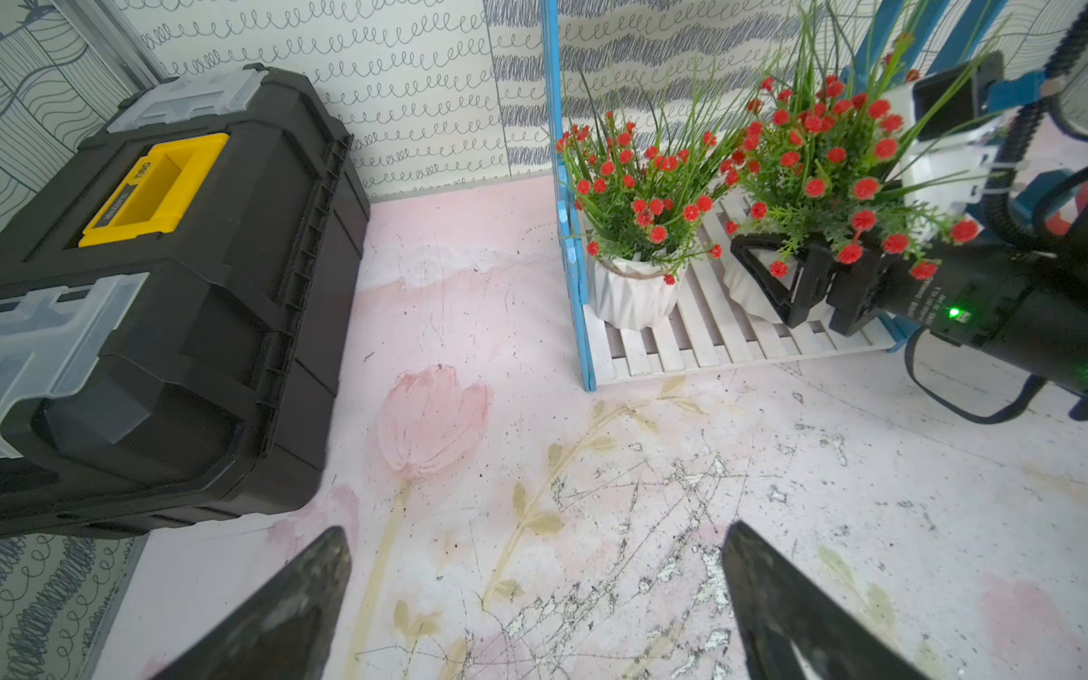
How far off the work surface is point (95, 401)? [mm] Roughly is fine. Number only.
176
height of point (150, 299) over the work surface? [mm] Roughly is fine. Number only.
179
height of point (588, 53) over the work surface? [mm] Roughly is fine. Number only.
125
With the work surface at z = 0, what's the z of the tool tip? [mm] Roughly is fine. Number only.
223
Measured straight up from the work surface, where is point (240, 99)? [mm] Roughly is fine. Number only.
184
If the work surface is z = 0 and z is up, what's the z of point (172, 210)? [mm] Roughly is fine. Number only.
181
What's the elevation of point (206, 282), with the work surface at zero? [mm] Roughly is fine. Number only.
166
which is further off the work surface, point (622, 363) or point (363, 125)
point (363, 125)
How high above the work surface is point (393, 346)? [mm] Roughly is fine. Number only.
0
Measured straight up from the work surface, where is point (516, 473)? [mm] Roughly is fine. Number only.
0
